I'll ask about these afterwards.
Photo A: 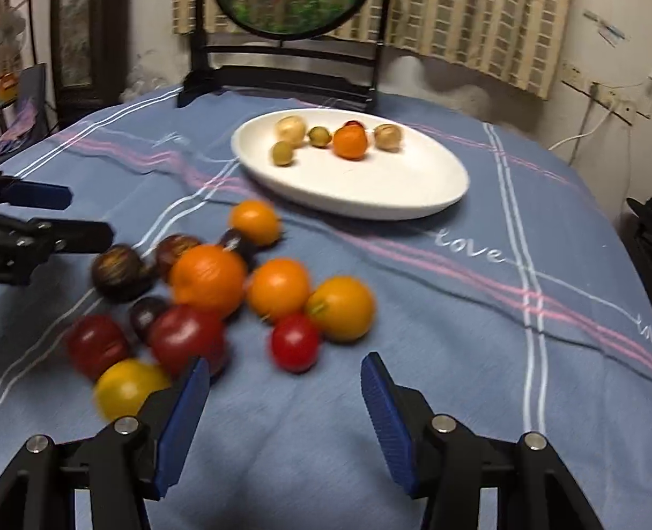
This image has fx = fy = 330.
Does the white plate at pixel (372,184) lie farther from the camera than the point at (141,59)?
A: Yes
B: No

B

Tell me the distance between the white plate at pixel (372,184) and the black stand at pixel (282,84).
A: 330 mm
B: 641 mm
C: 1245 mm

A

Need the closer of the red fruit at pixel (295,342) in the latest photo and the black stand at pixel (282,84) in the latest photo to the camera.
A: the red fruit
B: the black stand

A

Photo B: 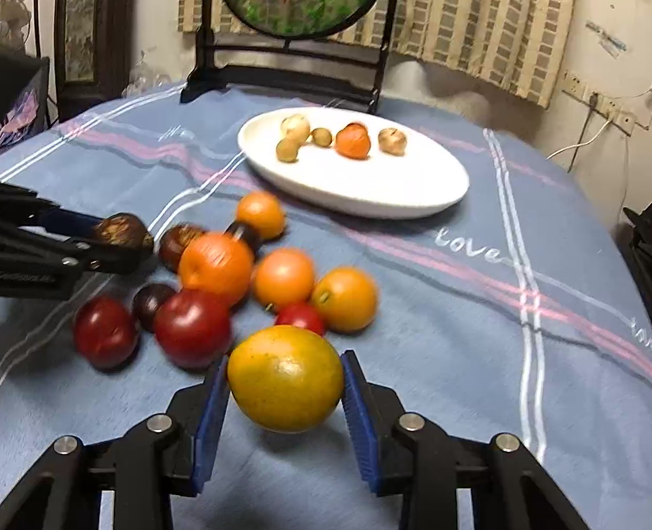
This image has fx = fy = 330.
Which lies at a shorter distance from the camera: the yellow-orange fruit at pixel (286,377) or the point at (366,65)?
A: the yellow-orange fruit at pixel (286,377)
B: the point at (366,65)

A

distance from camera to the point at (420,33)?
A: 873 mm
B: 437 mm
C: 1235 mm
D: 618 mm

A

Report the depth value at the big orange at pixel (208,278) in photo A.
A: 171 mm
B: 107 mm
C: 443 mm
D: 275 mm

A

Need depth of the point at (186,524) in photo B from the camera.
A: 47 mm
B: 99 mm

B

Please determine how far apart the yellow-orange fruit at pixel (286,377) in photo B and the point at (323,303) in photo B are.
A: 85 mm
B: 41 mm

A

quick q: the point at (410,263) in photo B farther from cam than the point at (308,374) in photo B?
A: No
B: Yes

B

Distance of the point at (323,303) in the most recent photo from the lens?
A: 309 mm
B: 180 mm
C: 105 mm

B

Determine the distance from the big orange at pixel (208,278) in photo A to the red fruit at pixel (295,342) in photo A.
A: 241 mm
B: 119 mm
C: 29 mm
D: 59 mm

D

